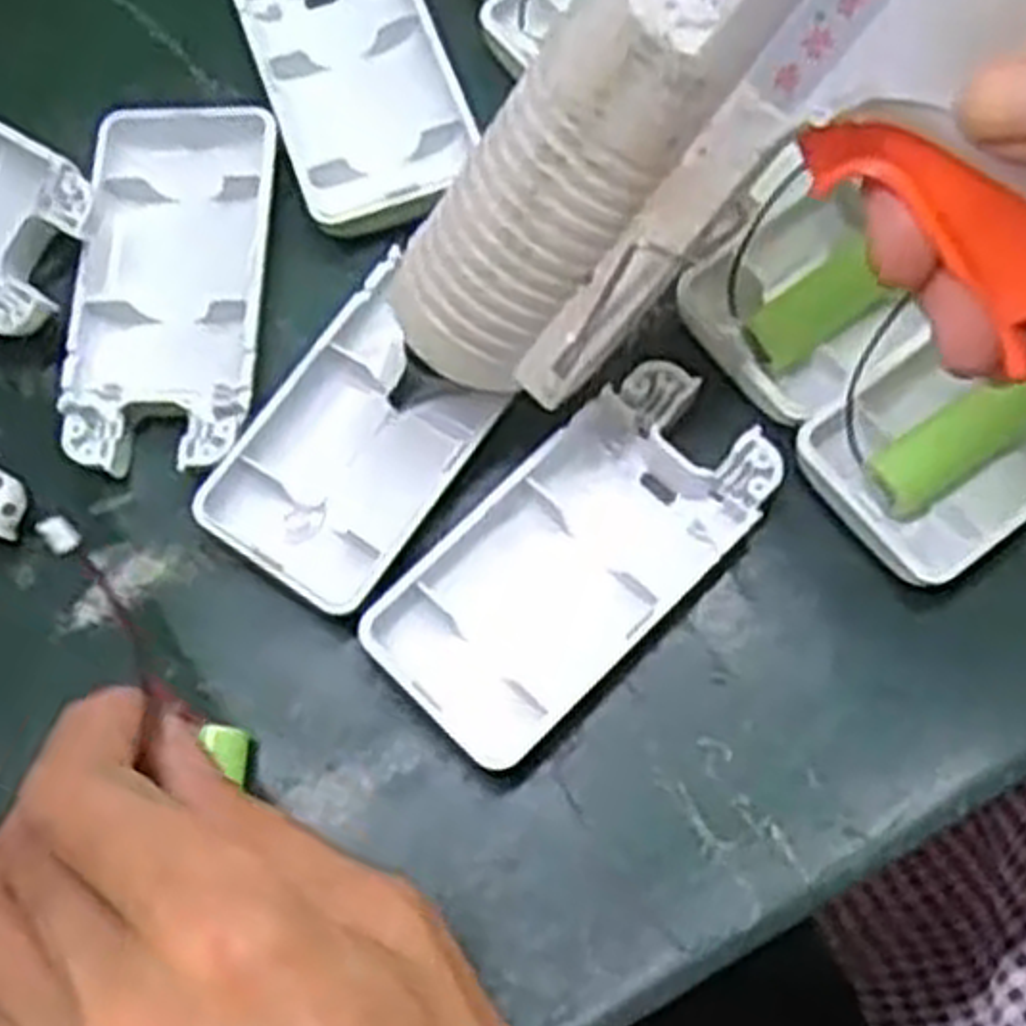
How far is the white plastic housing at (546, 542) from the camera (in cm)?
31.7
